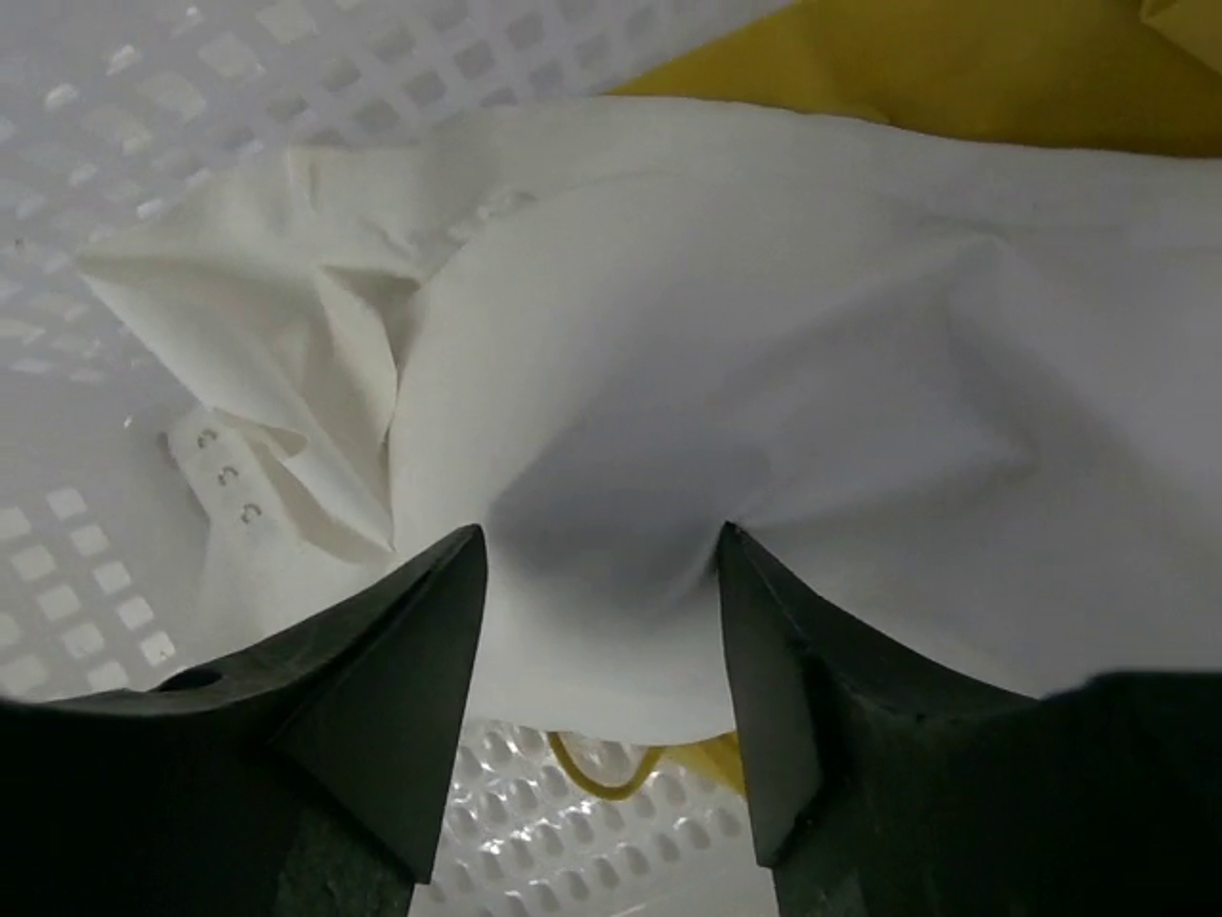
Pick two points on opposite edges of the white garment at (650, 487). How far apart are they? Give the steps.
Physical size ≈ 15.0 cm
Edges: (650, 98), (650, 744)
Size in pixels = 744 - 98 = 646 px
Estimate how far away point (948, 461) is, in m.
0.16
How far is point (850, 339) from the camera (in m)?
0.16
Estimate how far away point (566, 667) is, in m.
0.17
